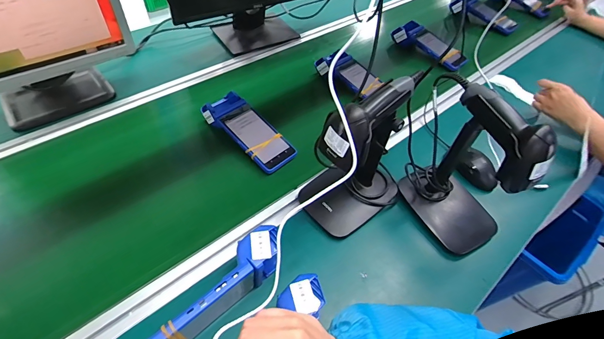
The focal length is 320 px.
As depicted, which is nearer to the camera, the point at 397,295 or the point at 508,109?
the point at 508,109

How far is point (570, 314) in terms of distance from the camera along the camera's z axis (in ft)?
3.938

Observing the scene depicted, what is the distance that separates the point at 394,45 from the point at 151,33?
2.374 feet

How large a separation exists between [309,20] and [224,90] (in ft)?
1.151

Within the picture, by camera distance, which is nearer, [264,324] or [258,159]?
[264,324]

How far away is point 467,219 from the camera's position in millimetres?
571

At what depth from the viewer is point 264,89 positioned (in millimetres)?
1074

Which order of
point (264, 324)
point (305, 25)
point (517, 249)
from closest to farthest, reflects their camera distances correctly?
point (264, 324) → point (517, 249) → point (305, 25)

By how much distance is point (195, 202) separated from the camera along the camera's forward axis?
3.426 feet

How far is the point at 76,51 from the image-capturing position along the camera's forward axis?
2.232ft

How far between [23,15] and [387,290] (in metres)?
0.800

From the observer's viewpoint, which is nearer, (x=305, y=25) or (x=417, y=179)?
(x=417, y=179)

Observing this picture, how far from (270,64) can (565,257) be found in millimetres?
1120

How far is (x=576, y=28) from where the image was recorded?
1177 millimetres

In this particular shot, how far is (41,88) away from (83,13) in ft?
0.703

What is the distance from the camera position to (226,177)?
1009 mm

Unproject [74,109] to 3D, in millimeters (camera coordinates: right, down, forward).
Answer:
(-505, -134, 713)

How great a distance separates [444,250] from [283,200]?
0.298 metres

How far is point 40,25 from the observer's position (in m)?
0.614

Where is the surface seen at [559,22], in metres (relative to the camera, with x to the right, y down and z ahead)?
(0.938, -0.535, 1.173)

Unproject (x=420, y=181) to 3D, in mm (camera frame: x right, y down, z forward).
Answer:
(217, 22, 590)

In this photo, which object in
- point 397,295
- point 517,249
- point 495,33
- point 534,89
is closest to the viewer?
point 397,295

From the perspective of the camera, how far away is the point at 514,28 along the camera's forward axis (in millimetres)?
1127
